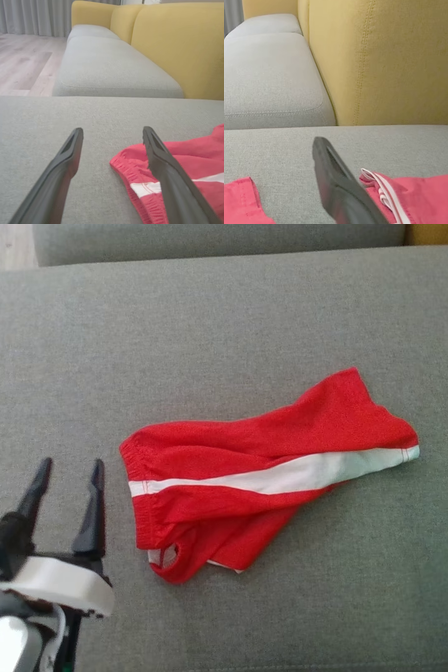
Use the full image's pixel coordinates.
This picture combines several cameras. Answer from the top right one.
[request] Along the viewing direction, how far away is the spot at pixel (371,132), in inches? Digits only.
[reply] 18.5
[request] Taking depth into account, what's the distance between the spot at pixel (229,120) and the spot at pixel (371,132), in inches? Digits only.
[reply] 13.8
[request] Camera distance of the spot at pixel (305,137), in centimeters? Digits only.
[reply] 43.4
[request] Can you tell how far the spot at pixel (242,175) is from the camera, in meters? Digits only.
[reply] 0.316
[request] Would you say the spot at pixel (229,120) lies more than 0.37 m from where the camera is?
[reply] yes
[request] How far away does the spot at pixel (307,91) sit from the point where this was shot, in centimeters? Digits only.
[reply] 70.9
